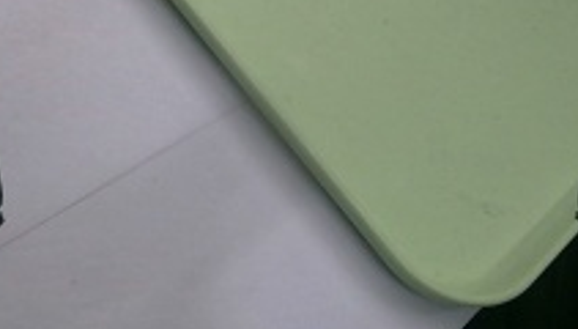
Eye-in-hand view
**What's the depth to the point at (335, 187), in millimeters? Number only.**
203

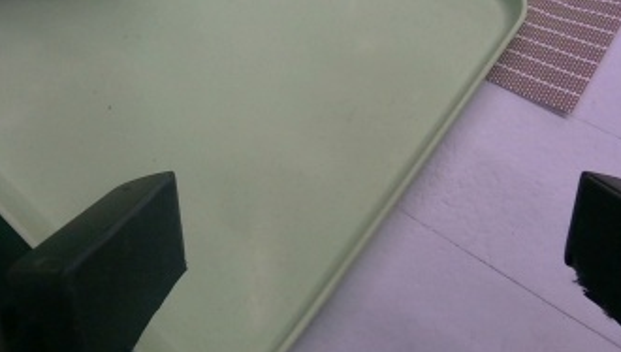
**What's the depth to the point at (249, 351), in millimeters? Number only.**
165

